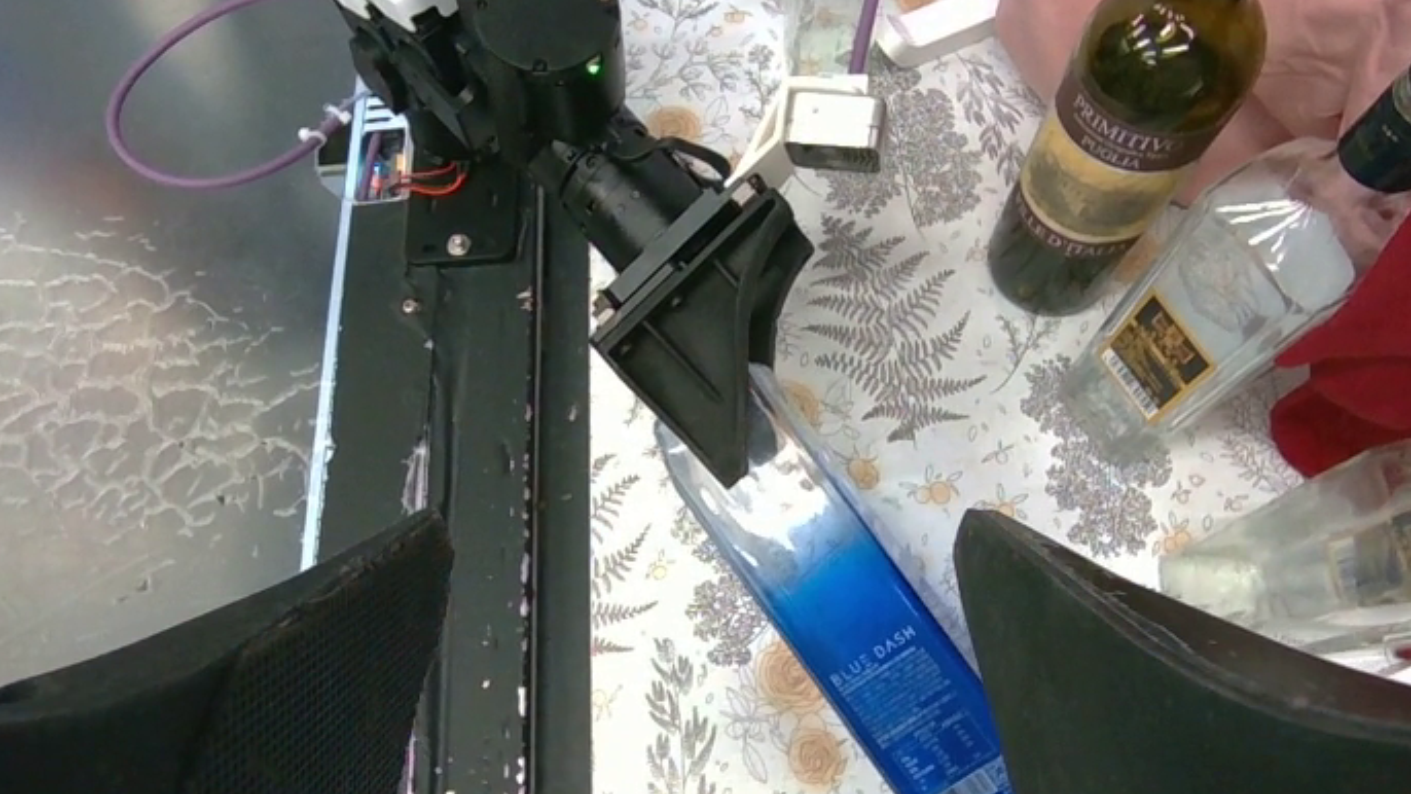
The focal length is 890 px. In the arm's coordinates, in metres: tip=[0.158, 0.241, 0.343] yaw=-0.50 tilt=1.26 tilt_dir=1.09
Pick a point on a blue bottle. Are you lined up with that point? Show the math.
Blue bottle: at (790, 533)
Spot straight below the gripper: (744, 701)
Offset right in the picture ≈ 0.024 m
Offset up in the picture ≈ 0.063 m
Picture right, in the arm's axes = (cos(yaw), sin(yaw)) = (cos(-0.50), sin(-0.50)) = (0.878, -0.479)
Picture up, in the arm's axes = (-sin(yaw), cos(yaw)) = (0.479, 0.878)
Move = offset right · picture right + offset up · picture up = 0.024 · (0.878, -0.479) + 0.063 · (0.479, 0.878) = (0.051, 0.044) m
New position = tip + move = (0.158, 0.241) + (0.051, 0.044) = (0.209, 0.285) m
Distance to move = √(0.051² + 0.044²) = 0.067 m
Lined up (within 0.02 m)? 0.067 ≥ 0.02, so no
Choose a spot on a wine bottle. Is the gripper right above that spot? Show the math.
Wine bottle: at (1173, 44)
Spot straight below the gripper: (744, 701)
Offset right in the picture ≈ 0.179 m
Offset up in the picture ≈ 0.233 m
Picture right, in the arm's axes = (cos(yaw), sin(yaw)) = (cos(-0.50), sin(-0.50)) = (0.878, -0.479)
Picture up, in the arm's axes = (-sin(yaw), cos(yaw)) = (0.479, 0.878)
Move = offset right · picture right + offset up · picture up = 0.179 · (0.878, -0.479) + 0.233 · (0.479, 0.878) = (0.269, 0.119) m
New position = tip + move = (0.158, 0.241) + (0.269, 0.119) = (0.427, 0.360) m
Distance to move = √(0.269² + 0.119²) = 0.294 m
Lined up (within 0.02 m)? 0.294 ≥ 0.02, so no
